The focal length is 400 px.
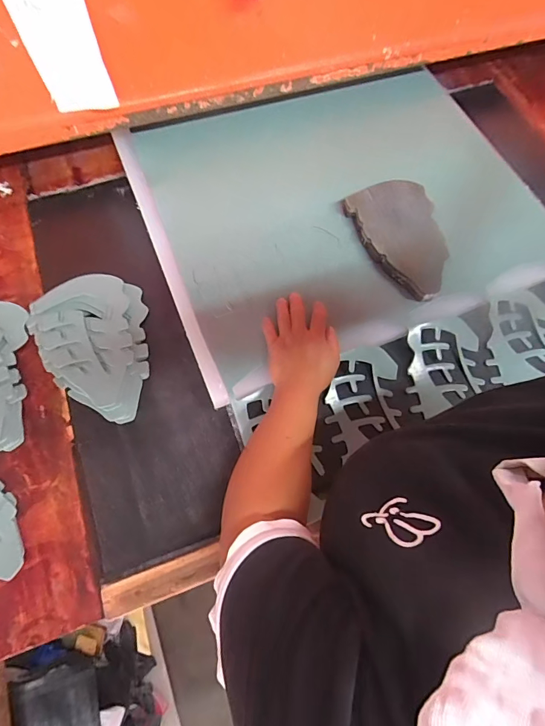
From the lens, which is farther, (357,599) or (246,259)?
(246,259)

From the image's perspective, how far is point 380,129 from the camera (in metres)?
0.858

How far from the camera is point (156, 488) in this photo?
0.482 meters

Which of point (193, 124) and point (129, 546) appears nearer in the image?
point (129, 546)

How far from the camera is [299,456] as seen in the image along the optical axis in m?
0.390

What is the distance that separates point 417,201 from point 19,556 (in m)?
0.690

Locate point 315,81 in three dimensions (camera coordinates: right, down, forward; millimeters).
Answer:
(70, -465, 662)

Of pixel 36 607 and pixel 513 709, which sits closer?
pixel 513 709

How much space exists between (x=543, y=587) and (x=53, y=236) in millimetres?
701

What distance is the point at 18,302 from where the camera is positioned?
57.8 cm

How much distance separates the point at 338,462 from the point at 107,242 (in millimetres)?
471

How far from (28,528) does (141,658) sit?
79.2cm

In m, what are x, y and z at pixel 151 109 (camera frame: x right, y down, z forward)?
(-0.181, -0.381, 0.604)

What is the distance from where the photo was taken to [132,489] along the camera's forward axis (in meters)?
0.481

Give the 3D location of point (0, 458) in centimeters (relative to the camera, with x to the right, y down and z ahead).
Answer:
(-33.4, 11.8, 49.3)

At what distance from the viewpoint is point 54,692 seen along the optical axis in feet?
3.000

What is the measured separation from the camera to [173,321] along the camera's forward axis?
21.83 inches

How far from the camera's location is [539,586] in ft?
0.471

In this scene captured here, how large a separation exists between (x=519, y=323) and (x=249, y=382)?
15.92 inches

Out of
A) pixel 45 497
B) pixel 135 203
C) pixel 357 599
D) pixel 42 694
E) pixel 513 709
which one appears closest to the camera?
pixel 513 709

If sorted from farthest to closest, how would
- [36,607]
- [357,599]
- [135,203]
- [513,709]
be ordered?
[135,203] → [36,607] → [357,599] → [513,709]

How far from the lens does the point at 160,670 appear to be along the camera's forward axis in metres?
1.031

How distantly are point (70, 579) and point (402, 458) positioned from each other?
1.321 feet
